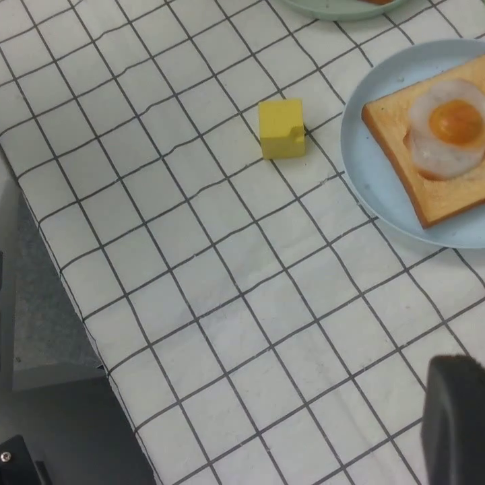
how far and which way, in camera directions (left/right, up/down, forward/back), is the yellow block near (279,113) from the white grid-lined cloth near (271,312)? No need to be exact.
right by 8 millimetres, up by 157 millimetres, forward by 23 millimetres

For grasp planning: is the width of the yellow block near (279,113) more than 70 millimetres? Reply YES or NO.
NO

